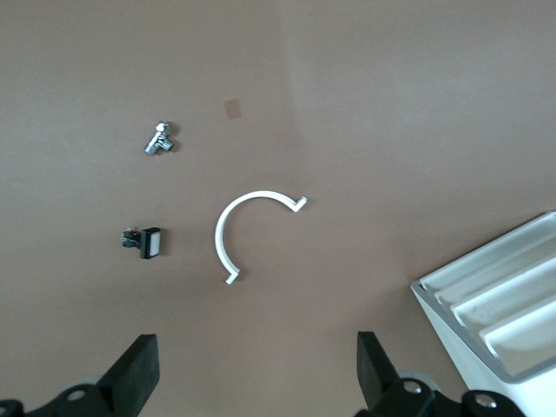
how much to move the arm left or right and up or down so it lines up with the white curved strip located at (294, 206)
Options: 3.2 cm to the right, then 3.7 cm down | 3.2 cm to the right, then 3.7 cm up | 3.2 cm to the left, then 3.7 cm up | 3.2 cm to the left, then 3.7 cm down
3.2 cm to the right, then 3.7 cm up
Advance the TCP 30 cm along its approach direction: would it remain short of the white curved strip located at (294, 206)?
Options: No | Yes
Yes
